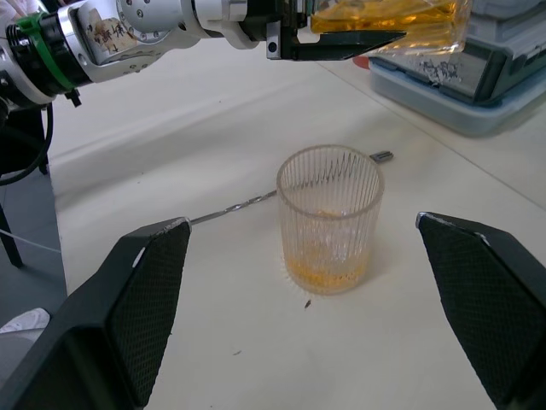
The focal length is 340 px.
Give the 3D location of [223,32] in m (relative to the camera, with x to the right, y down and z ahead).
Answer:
(-0.037, -0.126, 0.245)

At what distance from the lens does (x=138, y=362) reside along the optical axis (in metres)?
0.066

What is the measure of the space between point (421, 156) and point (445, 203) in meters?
0.068

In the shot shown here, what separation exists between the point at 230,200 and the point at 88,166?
0.182m

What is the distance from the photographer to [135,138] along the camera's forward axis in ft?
1.343

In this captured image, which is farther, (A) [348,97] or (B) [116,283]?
(A) [348,97]

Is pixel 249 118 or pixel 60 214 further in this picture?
pixel 249 118

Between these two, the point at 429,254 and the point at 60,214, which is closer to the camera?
the point at 429,254

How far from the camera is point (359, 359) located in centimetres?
22.2

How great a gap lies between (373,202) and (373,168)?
3.3 cm

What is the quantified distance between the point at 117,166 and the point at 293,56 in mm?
241

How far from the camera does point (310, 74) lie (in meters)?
0.486

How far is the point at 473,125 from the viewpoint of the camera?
35.0 centimetres

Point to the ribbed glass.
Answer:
(330, 218)

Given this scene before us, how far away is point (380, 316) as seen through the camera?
0.788 feet

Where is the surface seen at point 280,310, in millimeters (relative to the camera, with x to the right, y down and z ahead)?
(5, 80, 250)

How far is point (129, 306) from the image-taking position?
2.47 inches

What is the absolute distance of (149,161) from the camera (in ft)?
1.246
